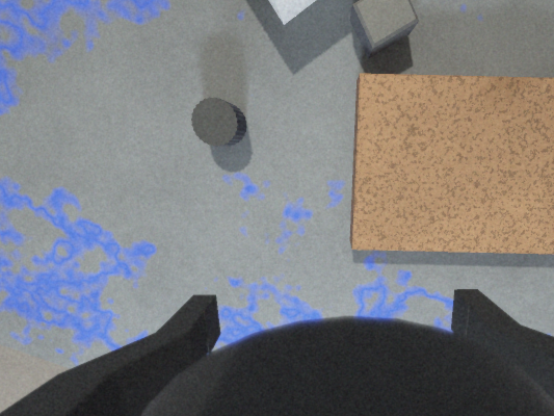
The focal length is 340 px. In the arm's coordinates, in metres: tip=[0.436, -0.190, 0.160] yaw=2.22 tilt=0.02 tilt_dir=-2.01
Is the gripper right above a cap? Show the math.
Cap: at (218, 122)
Spot straight below the gripper: (332, 253)
Gap right in the image ≈ -0.057 m
Gap up in the image ≈ 0.079 m
Image right, in the arm's axes = (cos(yaw), sin(yaw)) = (cos(2.22), sin(2.22)) = (-0.605, 0.797)
Image up, in the arm's axes = (-sin(yaw), cos(yaw)) = (-0.797, -0.605)
Move = gap right * image right + gap up * image up = -0.057 * (-0.605, 0.797) + 0.079 * (-0.797, -0.605) = (-0.028, -0.093) m
Goal = tip + move = (0.436, -0.190) + (-0.028, -0.093) = (0.408, -0.283) m
Distance to move = sqrt((-0.028)^2 + (-0.093)^2) = 0.097 m
Lined up (within 0.02 m)? 0.097 >= 0.02, so no
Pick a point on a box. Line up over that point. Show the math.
Box: at (482, 162)
Spot straight below the gripper: (332, 253)
Gap right in the image ≈ 0.080 m
Gap up in the image ≈ 0.055 m
Image right, in the arm's axes = (cos(yaw), sin(yaw)) = (cos(2.22), sin(2.22)) = (-0.605, 0.797)
Image up, in the arm's axes = (-sin(yaw), cos(yaw)) = (-0.797, -0.605)
Move = gap right * image right + gap up * image up = 0.080 * (-0.605, 0.797) + 0.055 * (-0.797, -0.605) = (-0.092, 0.030) m
Goal = tip + move = (0.436, -0.190) + (-0.092, 0.030) = (0.344, -0.160) m
Distance to move = sqrt((-0.092)^2 + 0.030^2) = 0.097 m
Lined up before moving (within 0.02 m)? 0.097 >= 0.02, so no
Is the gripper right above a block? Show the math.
Block: at (383, 19)
Spot straight below the gripper: (332, 253)
Gap right in the image ≈ 0.026 m
Gap up in the image ≈ 0.122 m
Image right, in the arm's axes = (cos(yaw), sin(yaw)) = (cos(2.22), sin(2.22)) = (-0.605, 0.797)
Image up, in the arm's axes = (-sin(yaw), cos(yaw)) = (-0.797, -0.605)
Move = gap right * image right + gap up * image up = 0.026 * (-0.605, 0.797) + 0.122 * (-0.797, -0.605) = (-0.113, -0.053) m
Goal = tip + move = (0.436, -0.190) + (-0.113, -0.053) = (0.323, -0.243) m
Distance to move = sqrt((-0.113)^2 + (-0.053)^2) = 0.125 m
Lined up (within 0.02 m)? 0.125 >= 0.02, so no
